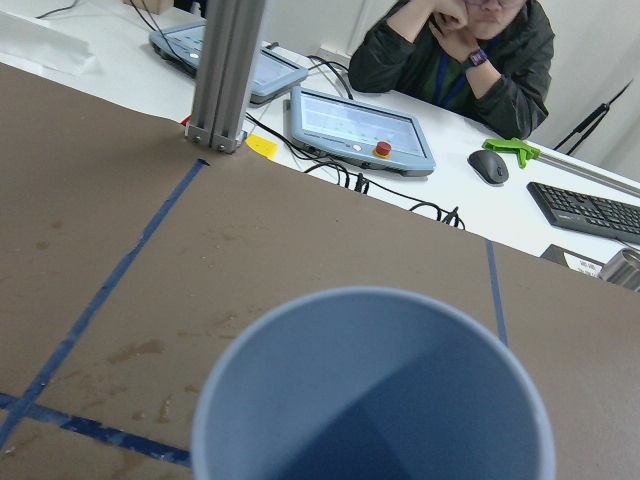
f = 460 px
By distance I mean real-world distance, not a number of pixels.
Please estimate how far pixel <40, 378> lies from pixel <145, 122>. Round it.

15 inches

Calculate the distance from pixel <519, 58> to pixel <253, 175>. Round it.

37 inches

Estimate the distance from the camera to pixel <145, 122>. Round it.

24 inches

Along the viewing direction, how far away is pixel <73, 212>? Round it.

18 inches

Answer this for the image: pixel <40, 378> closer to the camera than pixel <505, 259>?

yes

